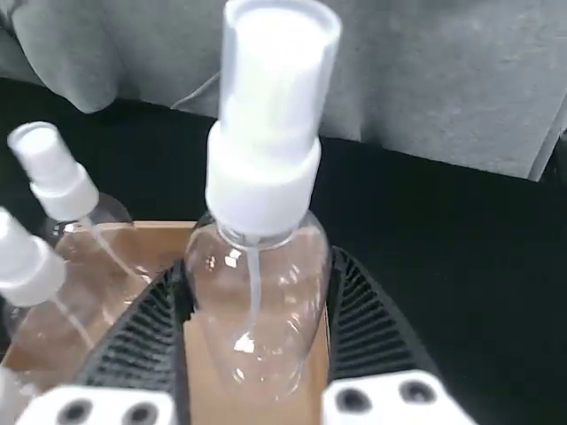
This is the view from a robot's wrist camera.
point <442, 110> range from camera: 13.3 inches.
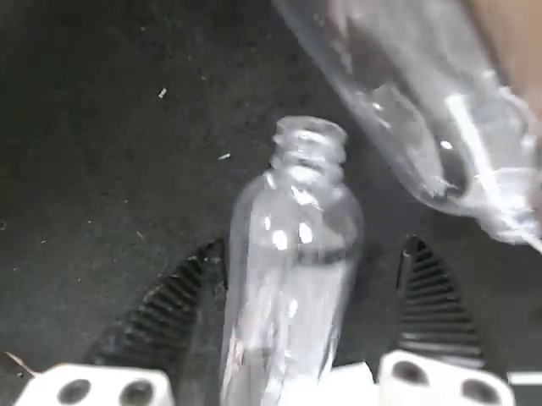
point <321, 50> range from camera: 4.7 inches.
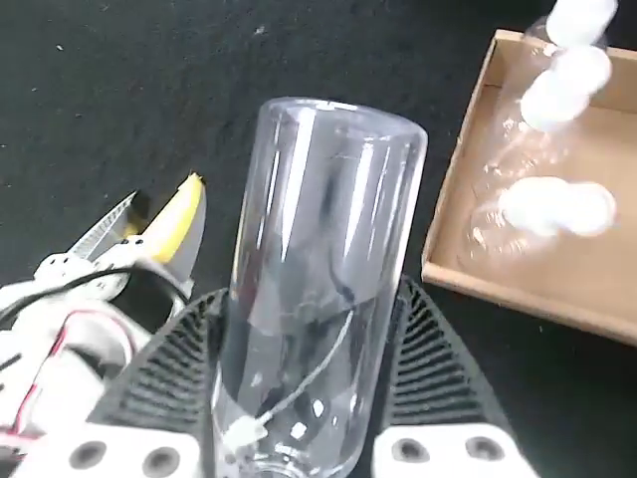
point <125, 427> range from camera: 3.8 inches.
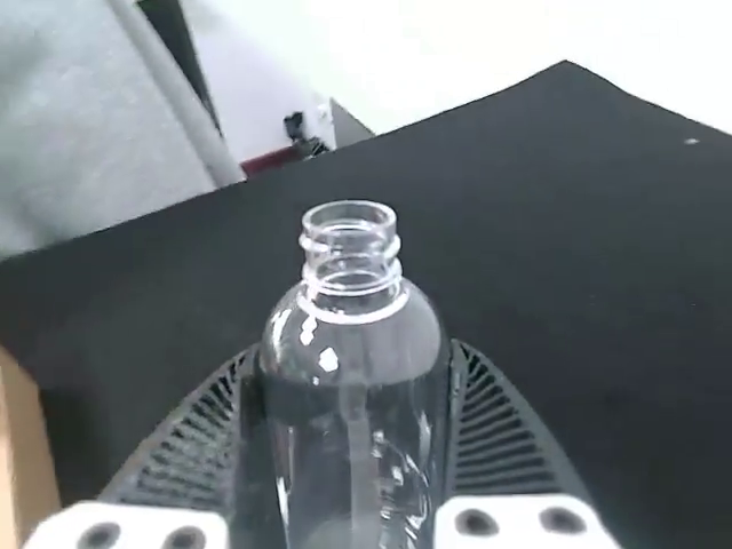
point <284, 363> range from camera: 4.4 inches.
